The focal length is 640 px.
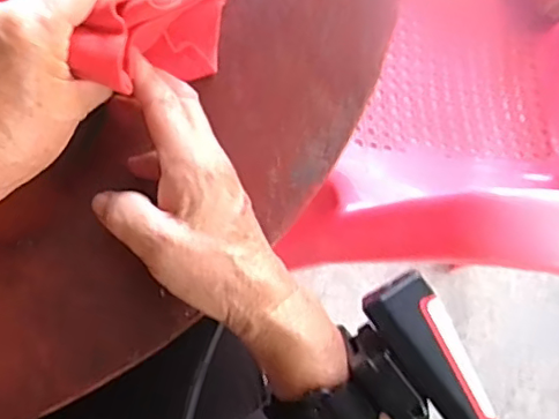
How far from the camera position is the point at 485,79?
0.666 metres

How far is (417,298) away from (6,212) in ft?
0.738

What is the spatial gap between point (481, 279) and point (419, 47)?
1.500 ft

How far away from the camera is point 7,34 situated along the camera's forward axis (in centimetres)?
26.3

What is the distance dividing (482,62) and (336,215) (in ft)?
0.768

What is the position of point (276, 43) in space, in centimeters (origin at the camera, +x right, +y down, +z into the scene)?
(-0.3, -10.8, 41.8)

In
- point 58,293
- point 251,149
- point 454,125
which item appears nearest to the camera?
point 58,293

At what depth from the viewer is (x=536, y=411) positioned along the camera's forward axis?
3.202 ft

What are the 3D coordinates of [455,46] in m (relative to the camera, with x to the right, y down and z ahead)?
(0.164, -0.158, 0.656)

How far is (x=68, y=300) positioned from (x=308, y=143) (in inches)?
6.90

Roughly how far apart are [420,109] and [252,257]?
14.57 inches

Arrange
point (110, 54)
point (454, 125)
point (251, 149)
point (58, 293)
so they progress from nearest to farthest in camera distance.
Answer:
point (110, 54) < point (58, 293) < point (251, 149) < point (454, 125)

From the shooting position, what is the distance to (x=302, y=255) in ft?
2.023

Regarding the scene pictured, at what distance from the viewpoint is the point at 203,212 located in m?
0.295

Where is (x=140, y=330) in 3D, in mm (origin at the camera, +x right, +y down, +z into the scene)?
(-80, 70, 366)

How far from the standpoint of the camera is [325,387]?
30.0 cm

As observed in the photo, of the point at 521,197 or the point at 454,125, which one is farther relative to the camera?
the point at 454,125

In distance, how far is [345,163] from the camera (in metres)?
0.579

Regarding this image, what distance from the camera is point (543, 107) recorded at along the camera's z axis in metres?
0.671

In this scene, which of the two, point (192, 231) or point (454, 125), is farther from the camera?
point (454, 125)

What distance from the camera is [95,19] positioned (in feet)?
0.945

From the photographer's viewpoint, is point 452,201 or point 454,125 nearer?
point 452,201

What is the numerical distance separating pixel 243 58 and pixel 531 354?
0.738 metres
